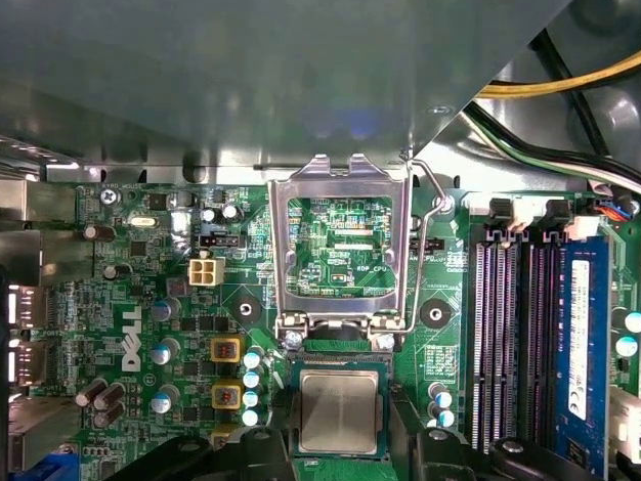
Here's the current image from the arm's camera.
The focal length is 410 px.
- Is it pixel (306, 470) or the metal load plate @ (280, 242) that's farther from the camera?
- pixel (306, 470)
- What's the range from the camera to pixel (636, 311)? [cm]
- 15 cm
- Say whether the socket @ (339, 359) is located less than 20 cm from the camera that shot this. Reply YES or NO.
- YES
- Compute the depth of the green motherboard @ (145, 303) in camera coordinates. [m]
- 0.16 m
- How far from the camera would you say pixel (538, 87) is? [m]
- 0.13 m
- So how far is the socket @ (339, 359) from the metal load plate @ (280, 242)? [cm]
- 5 cm
